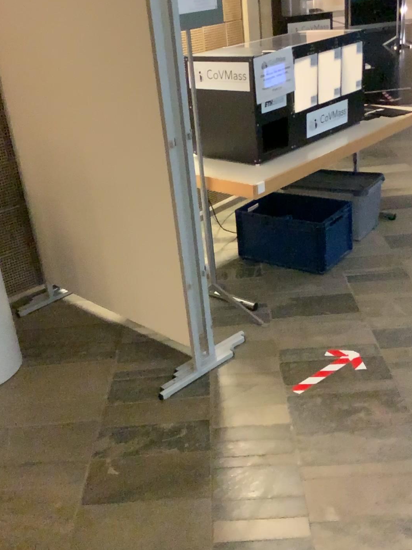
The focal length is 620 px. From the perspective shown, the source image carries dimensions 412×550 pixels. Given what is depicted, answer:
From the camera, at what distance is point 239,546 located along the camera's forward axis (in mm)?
1916

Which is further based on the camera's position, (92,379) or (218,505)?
(92,379)

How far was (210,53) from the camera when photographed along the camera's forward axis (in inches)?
118

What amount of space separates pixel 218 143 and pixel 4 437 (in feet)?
5.59

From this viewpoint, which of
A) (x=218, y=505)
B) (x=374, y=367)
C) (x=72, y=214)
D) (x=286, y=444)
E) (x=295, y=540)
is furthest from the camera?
(x=72, y=214)

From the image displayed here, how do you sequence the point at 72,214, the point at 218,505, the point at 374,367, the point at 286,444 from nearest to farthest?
the point at 218,505 → the point at 286,444 → the point at 374,367 → the point at 72,214

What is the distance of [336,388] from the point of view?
259 cm

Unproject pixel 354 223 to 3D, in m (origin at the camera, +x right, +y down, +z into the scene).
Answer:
(0.94, -0.33, 3.93)

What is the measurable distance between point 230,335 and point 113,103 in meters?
1.22

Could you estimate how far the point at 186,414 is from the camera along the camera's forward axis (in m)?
2.54

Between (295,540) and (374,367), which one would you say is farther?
(374,367)

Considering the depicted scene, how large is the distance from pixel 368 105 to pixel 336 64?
1.98ft

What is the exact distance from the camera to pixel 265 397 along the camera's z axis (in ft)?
8.51

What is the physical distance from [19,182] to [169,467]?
1.87m

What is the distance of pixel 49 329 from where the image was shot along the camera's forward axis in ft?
10.8

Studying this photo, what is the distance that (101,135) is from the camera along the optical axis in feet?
8.53

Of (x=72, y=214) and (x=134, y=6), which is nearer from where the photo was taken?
(x=134, y=6)

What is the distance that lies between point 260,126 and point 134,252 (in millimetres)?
914

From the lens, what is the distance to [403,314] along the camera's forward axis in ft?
10.0

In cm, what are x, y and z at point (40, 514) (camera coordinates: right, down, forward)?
(-56, 80, 212)

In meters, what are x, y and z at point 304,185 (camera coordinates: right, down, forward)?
(0.63, -0.58, 3.99)

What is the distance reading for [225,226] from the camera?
3.81 metres

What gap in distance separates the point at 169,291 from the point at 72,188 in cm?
73
